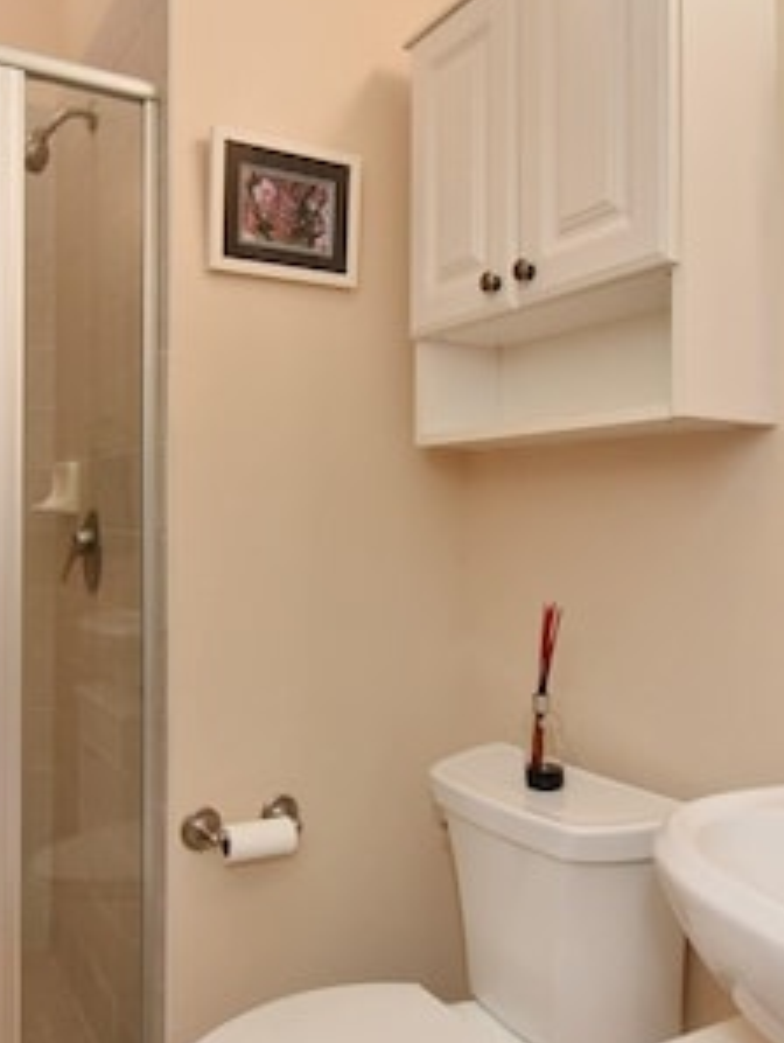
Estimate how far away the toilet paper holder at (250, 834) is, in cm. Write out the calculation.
Edge pixels: (180, 842), (302, 822)
Actual size ≈ 20.8 cm
Size in pixels = √((302 - 180)² + (842 - 822)²) = 124 px
Focal length ≈ 920 px
Depth = focal length × actual size / size in pixels = 920 × 20.8 / 124 = 154.3 cm
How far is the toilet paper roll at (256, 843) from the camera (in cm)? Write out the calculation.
Edge pixels: (223, 844), (299, 835)
Actual size ≈ 12.9 cm
Size in pixels = √((299 - 223)² + (844 - 835)²) = 77 px
Depth = focal length × actual size / size in pixels = 920 × 12.9 / 77 = 154.1 cm
